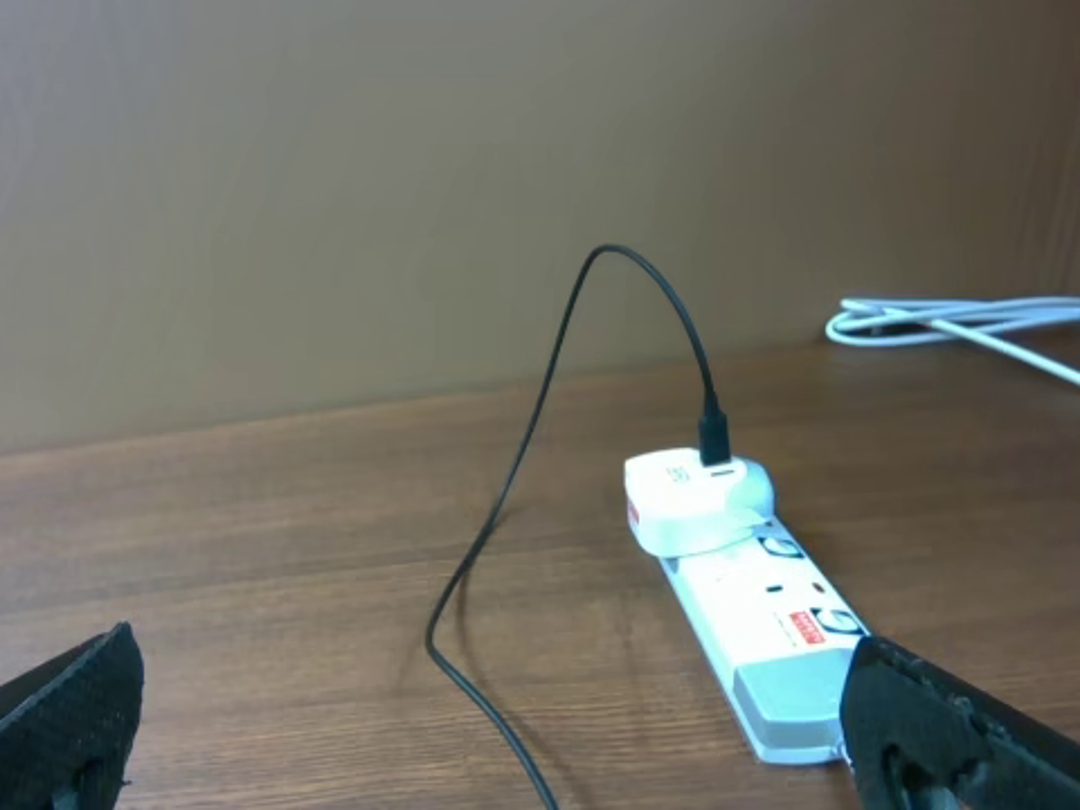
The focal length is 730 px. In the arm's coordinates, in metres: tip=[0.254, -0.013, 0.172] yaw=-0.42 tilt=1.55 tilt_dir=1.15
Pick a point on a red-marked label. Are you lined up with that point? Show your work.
Red-marked label: at (802, 619)
Going straight down, the gripper lands: below the image
Error right in the image ≈ 0.112 m
Error up in the image ≈ 0.169 m
Image right, in the arm's axes = (cos(yaw), sin(yaw)) = (cos(-0.42), sin(-0.42)) = (0.913, -0.408)
Image up, in the arm's axes = (-sin(yaw), cos(yaw)) = (0.408, 0.913)
Move = error right × image right + error up × image up = 0.112 × (0.913, -0.408) + 0.169 × (0.408, 0.913) = (0.171, 0.109) m
Target = tip + move = (0.254, -0.013) + (0.171, 0.109) = (0.425, 0.096) m
Length of the move = √(0.171² + 0.109²) = 0.203 m
Lined up (within 0.02 m)? 0.203 ≥ 0.02, so no
